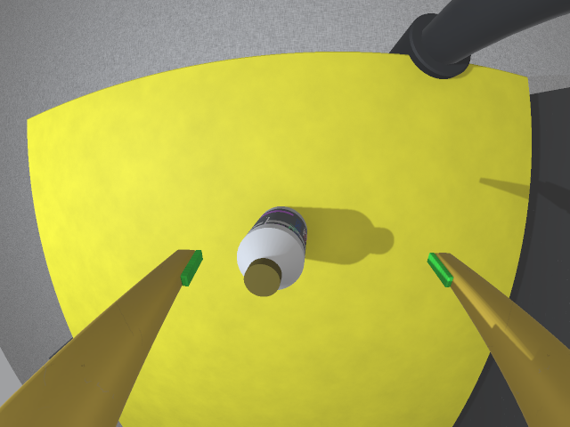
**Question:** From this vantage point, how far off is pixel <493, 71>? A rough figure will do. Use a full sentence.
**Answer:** Seen from the camera, pixel <493, 71> lies at a depth of 272 mm.

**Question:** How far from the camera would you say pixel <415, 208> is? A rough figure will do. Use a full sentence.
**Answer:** Relative to the camera, pixel <415, 208> sits at a depth of 330 mm.

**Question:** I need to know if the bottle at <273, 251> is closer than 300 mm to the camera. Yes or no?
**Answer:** Yes

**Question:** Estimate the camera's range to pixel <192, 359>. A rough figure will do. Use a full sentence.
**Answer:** Looking through the camera, pixel <192, 359> is about 428 mm away.

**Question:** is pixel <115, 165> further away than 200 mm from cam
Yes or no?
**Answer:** Yes

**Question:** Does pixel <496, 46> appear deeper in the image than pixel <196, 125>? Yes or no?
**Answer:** Yes

